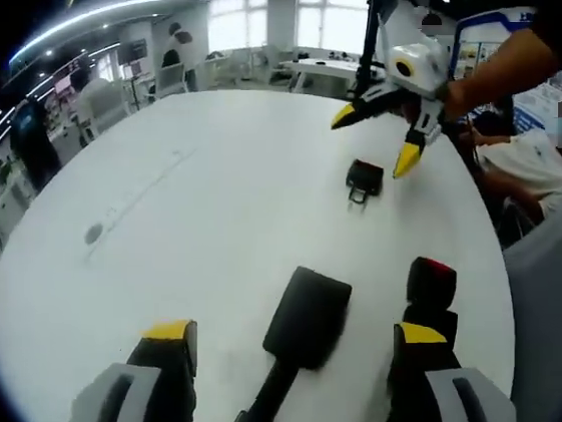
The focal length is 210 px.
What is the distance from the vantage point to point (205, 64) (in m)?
3.018

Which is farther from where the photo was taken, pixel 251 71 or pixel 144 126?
pixel 251 71

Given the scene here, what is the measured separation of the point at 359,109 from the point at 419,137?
0.099 m

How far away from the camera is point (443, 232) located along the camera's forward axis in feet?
0.742

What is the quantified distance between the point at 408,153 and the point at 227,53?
443.3 cm

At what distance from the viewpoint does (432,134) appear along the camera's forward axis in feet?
0.678

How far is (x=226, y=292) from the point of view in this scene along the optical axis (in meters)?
0.182

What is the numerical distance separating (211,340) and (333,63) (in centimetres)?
236.9

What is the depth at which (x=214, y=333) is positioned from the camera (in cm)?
15.3

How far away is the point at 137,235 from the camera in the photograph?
0.747ft

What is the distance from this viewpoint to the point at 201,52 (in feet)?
10.190

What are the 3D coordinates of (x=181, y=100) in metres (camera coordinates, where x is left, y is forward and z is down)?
(0.389, 0.683, -0.434)

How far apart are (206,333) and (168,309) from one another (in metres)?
0.047

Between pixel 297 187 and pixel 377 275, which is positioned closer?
pixel 377 275

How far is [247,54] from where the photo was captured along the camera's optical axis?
10.251 feet

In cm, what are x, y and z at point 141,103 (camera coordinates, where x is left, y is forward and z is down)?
(228.6, 258.9, -178.0)

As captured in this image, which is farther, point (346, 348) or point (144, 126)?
point (144, 126)

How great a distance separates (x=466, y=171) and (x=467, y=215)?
187 millimetres

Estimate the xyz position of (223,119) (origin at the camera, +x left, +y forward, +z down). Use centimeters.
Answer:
(14.2, 47.6, -22.6)

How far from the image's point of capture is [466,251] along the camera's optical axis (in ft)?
0.663

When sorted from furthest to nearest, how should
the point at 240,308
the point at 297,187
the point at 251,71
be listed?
the point at 251,71 > the point at 297,187 > the point at 240,308

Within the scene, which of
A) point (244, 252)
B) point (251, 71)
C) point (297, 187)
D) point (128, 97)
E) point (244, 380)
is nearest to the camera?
point (244, 380)

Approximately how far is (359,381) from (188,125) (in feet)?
1.887
